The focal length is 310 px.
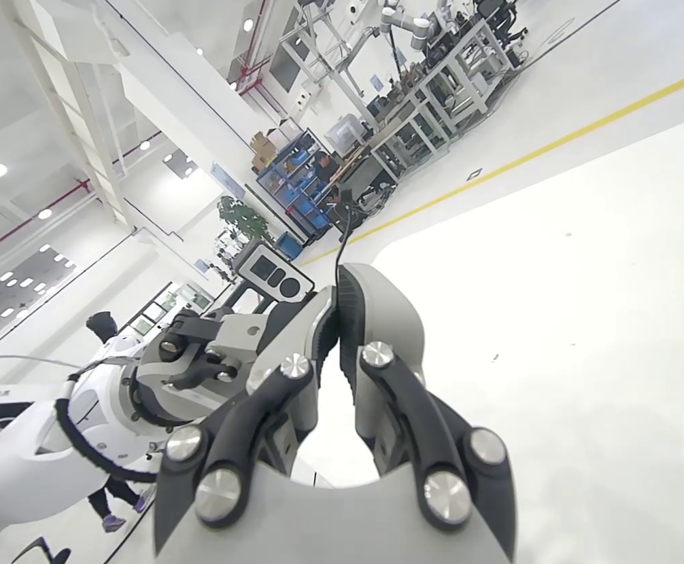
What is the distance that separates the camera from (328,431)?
1.552ft

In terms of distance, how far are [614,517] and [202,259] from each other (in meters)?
7.550

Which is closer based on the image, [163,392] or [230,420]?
[230,420]

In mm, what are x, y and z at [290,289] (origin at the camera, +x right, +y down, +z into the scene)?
(-44, 6, 260)

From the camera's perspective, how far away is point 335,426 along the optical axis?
0.471m

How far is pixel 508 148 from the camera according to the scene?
2506 millimetres

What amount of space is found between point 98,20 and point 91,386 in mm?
5871

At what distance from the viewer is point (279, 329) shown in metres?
0.143

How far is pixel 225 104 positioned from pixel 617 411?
19.440ft

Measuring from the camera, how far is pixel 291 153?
4753mm

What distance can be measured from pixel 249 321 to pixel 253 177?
5.354 m

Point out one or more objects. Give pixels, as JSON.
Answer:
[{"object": "zip tie", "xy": [340, 252]}]

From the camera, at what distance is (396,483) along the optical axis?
6.1 centimetres

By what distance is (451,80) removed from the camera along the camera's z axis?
142.92 inches

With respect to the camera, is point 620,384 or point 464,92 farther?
point 464,92

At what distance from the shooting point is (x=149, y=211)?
6734mm

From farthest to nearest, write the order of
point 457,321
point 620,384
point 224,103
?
point 224,103
point 457,321
point 620,384

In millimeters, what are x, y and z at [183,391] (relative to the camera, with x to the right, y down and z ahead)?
(-90, 62, 170)
